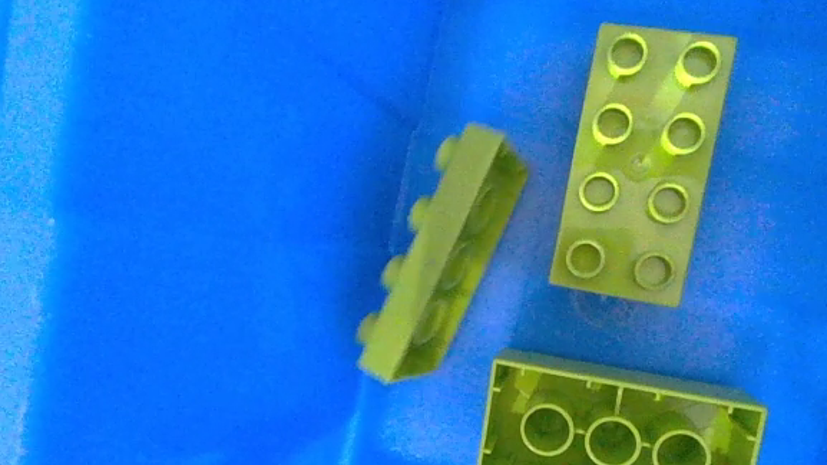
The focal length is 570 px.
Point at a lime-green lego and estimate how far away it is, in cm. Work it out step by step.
Pixel: (657, 85)
Edges: (612, 295), (669, 31)
Size in the image = sqrt((669 - 612)^2 + (295 - 31)^2) = 270 px
True size ≈ 6.3 cm
Distance from the camera = focal length * true size / size in the image = 570 * 6.3 / 270 = 13.3 cm
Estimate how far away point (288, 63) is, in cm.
10.2
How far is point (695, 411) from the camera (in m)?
0.140
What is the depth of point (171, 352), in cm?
8.8
